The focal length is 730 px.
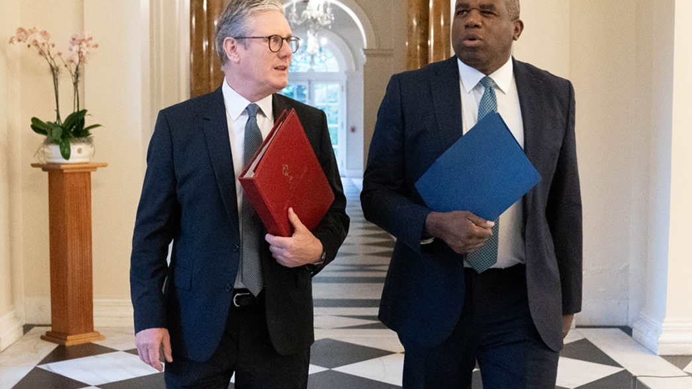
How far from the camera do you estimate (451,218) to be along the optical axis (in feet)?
6.15

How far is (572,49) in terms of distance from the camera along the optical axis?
540cm

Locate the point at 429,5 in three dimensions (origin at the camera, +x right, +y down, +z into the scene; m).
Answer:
(1.12, -2.52, 9.72)

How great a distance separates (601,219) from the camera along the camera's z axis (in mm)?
5448

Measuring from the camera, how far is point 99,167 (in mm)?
5306

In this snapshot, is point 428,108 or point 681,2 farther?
point 681,2

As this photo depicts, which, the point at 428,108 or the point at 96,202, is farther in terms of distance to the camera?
the point at 96,202

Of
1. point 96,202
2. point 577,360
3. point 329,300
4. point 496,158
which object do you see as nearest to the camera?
point 496,158

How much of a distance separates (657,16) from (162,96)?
3.66m

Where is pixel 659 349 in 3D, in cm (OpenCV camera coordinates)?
(205, 101, 476)

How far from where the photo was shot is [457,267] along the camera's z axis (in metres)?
2.00

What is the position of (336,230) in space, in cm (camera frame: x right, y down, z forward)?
(-3, 10, 202)

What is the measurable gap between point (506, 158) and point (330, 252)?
527 millimetres

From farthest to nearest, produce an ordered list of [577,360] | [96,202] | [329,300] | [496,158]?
[329,300], [96,202], [577,360], [496,158]

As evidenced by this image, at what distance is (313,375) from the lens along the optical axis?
4337 mm

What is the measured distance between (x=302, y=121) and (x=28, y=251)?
417 centimetres

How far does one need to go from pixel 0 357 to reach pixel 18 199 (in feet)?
4.02

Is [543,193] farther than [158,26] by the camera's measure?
No

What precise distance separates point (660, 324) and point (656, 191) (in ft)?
2.93

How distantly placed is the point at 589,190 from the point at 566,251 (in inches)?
138

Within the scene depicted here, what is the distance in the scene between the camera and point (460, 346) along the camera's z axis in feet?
6.76

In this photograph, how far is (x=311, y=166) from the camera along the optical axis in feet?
6.41

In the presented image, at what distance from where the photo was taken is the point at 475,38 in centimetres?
201
